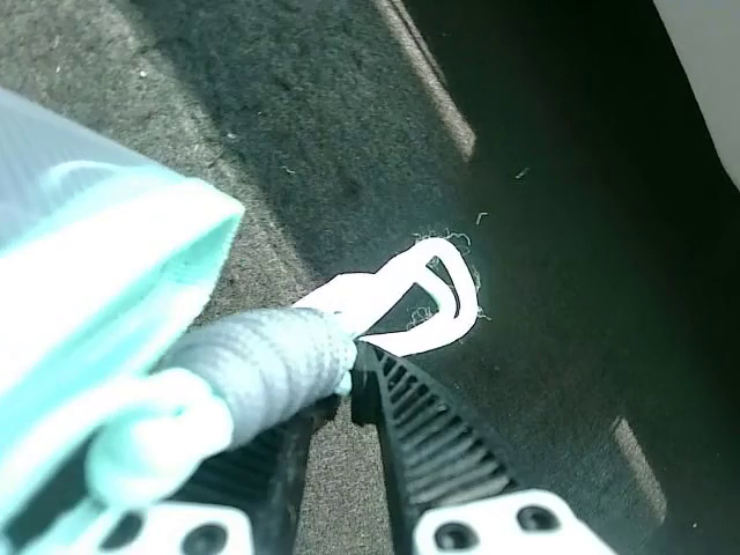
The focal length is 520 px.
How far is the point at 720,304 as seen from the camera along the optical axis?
36.0cm

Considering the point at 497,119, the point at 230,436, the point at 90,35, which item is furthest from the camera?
the point at 497,119

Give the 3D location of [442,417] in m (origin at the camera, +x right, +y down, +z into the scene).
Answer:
(0.012, 0.028, 0.104)

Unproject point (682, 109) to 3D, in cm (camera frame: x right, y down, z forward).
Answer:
(19.3, -10.9, 33.8)

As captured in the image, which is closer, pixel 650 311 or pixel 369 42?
pixel 369 42

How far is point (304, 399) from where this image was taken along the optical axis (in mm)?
102

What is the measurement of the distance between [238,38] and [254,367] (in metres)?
0.176

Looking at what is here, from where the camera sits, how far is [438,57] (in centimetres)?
25.9

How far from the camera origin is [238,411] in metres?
0.084

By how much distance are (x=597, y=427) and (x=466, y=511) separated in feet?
0.860

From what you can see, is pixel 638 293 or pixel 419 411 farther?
pixel 638 293

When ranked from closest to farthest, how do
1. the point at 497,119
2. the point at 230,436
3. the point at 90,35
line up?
the point at 230,436
the point at 90,35
the point at 497,119

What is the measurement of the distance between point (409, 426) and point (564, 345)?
219 millimetres

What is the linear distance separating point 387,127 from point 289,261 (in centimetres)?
8.0

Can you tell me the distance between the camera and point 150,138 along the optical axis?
20.4 cm

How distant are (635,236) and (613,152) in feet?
0.176

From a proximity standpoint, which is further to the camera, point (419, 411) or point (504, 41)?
point (504, 41)

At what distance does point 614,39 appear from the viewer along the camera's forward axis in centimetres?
31.0

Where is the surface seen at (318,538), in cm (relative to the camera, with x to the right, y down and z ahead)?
(-2.9, 11.7, 23.5)

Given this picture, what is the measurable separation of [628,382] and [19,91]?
1.104ft

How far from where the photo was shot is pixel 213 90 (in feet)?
0.700

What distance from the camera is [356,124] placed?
0.241 m

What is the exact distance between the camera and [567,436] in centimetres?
29.8
